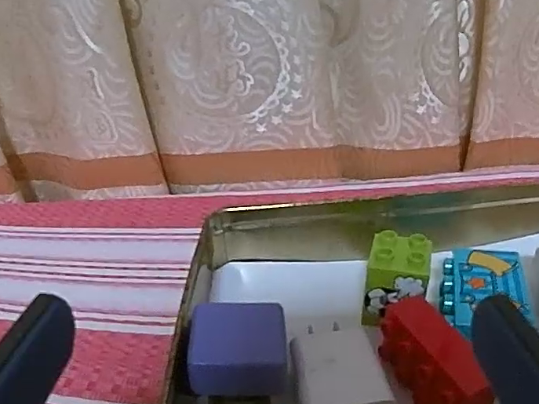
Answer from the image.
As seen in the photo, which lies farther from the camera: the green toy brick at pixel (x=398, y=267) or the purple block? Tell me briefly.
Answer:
The green toy brick, it's more distant.
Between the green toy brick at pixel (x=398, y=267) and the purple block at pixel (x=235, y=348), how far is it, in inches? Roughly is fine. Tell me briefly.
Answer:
Looks like 4 inches.
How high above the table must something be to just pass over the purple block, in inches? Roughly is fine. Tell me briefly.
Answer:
Its top is 2 inches up.
